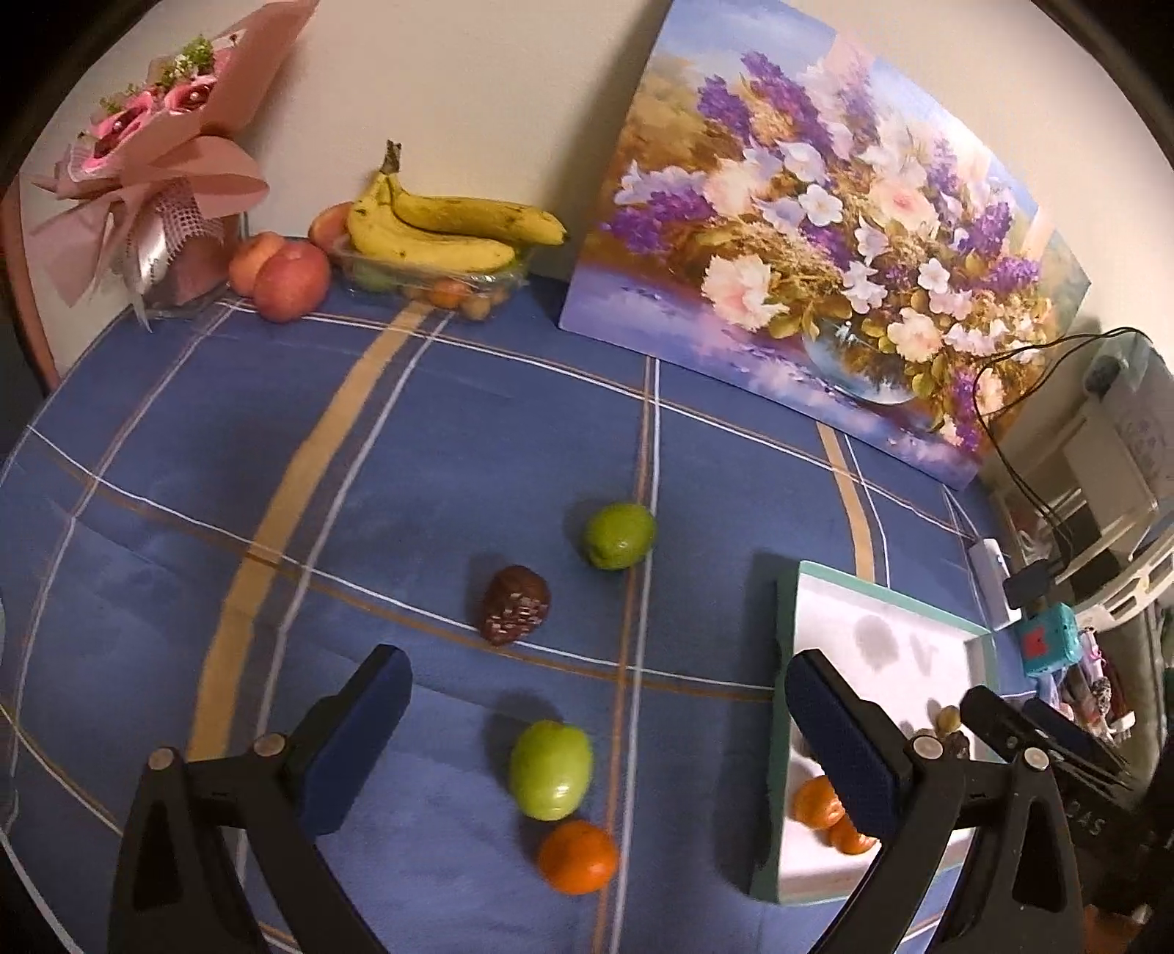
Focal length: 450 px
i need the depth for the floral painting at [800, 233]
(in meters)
It's about 0.312 m away.
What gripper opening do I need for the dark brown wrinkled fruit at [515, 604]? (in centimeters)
Approximately 3.3 cm.
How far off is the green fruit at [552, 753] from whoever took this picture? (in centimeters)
The camera is 18.2 cm from the green fruit at [552, 753].
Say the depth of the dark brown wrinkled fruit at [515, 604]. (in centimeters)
I'd say 22.5 cm.
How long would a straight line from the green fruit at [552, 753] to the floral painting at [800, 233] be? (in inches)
I get 17.0 in.
